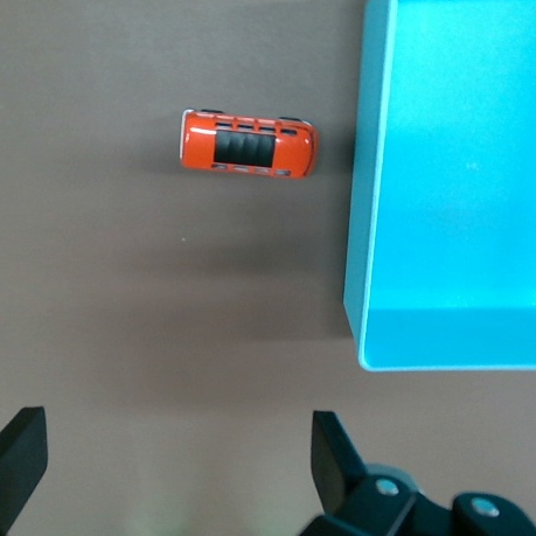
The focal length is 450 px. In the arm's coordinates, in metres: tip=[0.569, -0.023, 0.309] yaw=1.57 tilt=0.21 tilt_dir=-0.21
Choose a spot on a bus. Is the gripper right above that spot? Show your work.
Bus: pixel (248, 144)
Where the gripper would land: (212, 218)
Error right in the image ≈ 0.033 m
Error up in the image ≈ 0.077 m
Image right, in the arm's axes = (cos(yaw), sin(yaw)) = (cos(1.57), sin(1.57)) = (0.001, 1.000)
Image up, in the arm's axes = (-sin(yaw), cos(yaw)) = (-1.000, 0.001)
Move = error right × image right + error up × image up = 0.033 × (0.001, 1.000) + 0.077 × (-1.000, 0.001) = (-0.077, 0.033) m
New position = tip + move = (0.569, -0.023) + (-0.077, 0.033) = (0.492, 0.010) m
Length of the move = √((-0.077)² + 0.033²) = 0.084 m
Lined up (within 0.02 m)? 0.084 ≥ 0.02, so no
